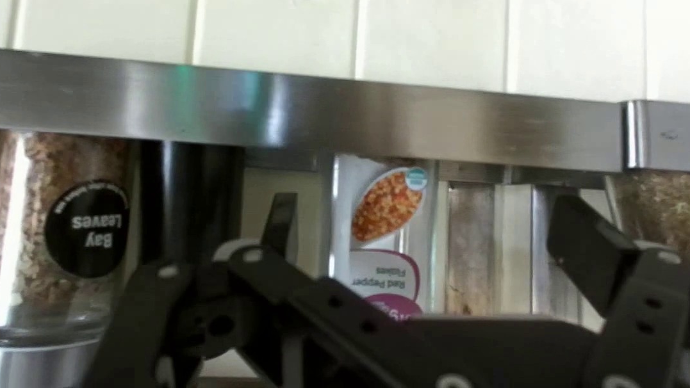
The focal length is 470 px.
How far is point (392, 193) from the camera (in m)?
0.17
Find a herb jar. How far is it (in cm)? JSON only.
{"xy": [681, 228], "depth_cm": 16.4}
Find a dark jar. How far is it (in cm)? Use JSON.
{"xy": [191, 202], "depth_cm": 16.6}
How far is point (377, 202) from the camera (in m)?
0.17
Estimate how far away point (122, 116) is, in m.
0.14
